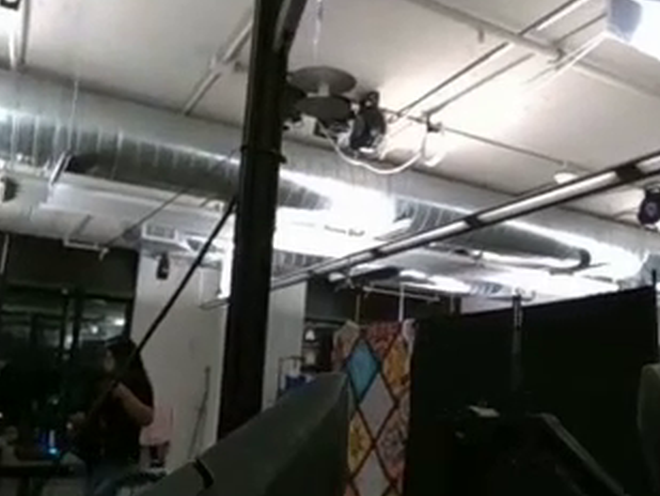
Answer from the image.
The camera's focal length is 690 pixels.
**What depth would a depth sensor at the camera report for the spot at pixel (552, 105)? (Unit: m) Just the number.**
3.9

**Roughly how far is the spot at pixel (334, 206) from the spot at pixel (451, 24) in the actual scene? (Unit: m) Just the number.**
1.6

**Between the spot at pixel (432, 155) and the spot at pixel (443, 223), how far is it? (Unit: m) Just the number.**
0.5

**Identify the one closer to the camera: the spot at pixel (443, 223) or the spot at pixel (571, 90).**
spot at pixel (571, 90)

